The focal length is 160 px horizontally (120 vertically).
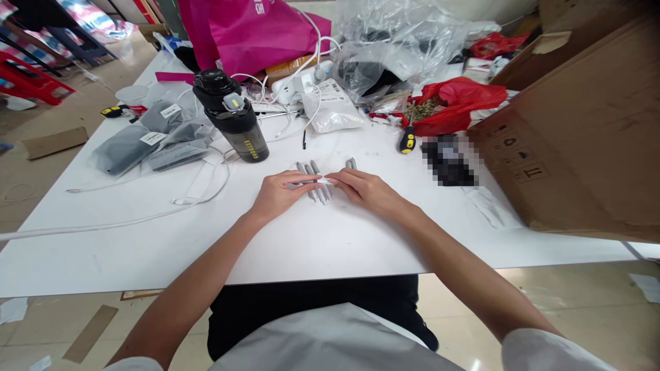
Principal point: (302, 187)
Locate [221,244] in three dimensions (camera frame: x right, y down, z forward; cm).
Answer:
(-13.2, 12.3, 26.3)

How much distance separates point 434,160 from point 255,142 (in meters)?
0.452

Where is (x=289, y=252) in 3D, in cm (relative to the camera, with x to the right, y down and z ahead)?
(-2.6, 16.8, 31.7)

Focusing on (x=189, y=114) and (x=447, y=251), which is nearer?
(x=447, y=251)

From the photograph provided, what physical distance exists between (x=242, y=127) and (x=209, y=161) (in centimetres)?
17.8

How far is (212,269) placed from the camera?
254mm

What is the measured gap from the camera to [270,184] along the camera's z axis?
27.1 cm

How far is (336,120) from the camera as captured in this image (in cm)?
42.3

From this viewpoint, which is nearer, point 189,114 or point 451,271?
point 451,271

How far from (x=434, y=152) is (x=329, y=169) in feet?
0.924

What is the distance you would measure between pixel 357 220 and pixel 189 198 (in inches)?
14.84

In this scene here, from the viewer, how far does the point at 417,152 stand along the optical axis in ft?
1.439

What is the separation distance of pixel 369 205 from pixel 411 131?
0.336 metres

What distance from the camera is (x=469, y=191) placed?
0.379 meters

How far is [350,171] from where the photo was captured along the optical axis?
0.295 meters

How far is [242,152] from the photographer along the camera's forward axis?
1.253ft

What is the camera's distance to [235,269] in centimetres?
31.1

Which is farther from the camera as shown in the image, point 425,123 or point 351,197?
point 425,123

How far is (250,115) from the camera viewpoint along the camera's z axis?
0.947 ft

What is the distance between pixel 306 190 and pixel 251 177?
16.7 centimetres

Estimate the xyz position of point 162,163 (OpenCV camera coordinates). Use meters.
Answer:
(-0.343, -0.080, 0.394)
